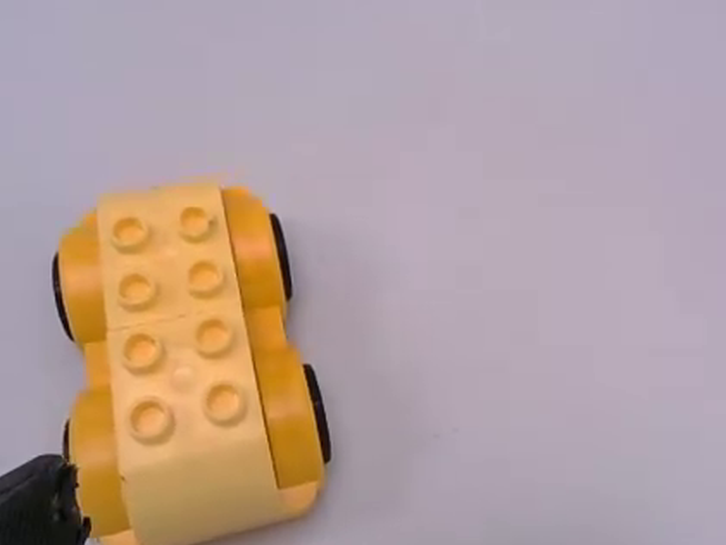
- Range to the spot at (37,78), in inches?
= 10
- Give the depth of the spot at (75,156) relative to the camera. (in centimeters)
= 23
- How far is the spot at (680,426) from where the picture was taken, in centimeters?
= 20
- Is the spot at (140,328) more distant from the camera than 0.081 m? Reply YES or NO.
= YES
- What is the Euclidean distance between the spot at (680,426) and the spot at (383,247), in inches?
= 4
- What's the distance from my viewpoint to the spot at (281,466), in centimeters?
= 17
